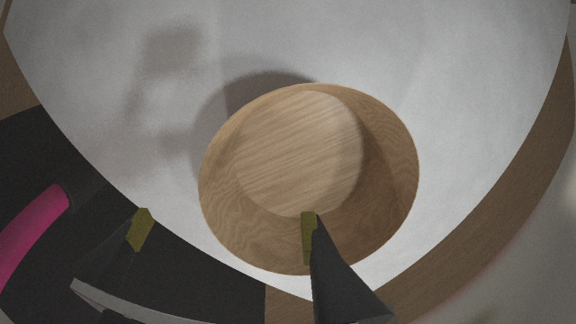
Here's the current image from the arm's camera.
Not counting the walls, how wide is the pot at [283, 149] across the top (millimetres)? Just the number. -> 179
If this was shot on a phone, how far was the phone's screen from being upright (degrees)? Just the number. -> 66
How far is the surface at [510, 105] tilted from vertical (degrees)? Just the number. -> 90
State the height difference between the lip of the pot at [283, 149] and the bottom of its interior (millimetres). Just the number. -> 83
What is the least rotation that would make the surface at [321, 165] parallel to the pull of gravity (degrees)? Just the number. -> 90
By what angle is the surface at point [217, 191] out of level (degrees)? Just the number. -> 82
